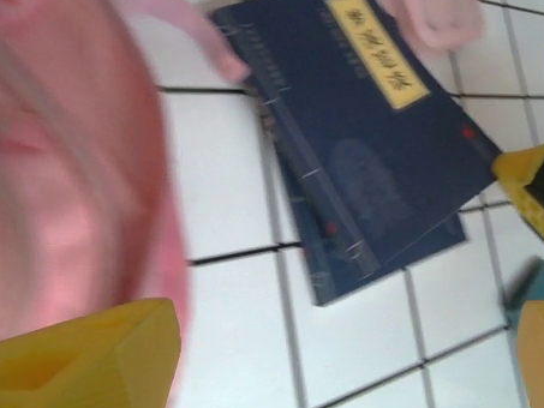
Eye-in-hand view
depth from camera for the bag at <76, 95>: It's 19.5 cm away.
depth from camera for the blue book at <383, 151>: It's 30.7 cm away.
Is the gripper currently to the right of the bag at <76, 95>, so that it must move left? yes
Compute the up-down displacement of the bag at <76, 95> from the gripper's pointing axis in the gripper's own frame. Roughly 0.6 cm up.
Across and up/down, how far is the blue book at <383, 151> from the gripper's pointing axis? Shift 2.4 cm right and 6.6 cm down.
